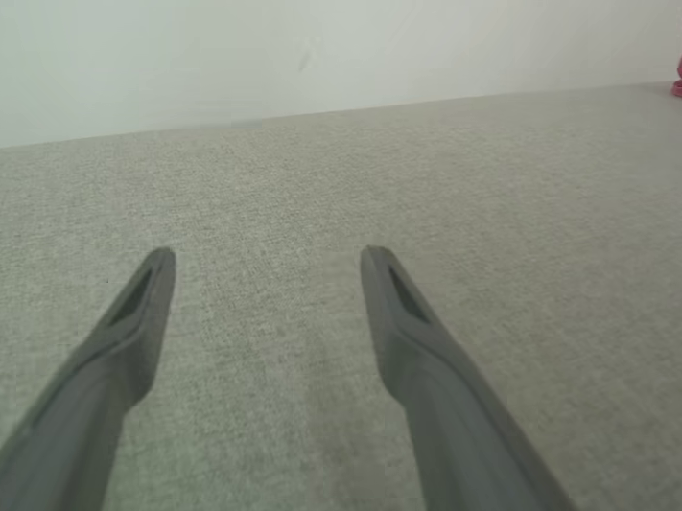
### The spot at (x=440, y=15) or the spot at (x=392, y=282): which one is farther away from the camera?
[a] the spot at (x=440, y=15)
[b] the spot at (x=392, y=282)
a

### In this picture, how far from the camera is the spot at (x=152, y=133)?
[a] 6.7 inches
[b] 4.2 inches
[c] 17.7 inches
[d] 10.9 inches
d

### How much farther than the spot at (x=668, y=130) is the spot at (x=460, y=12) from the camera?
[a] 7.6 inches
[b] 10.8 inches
a

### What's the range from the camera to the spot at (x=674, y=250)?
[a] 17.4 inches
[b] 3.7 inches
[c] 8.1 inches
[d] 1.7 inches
c

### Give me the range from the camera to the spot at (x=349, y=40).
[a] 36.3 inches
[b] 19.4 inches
b

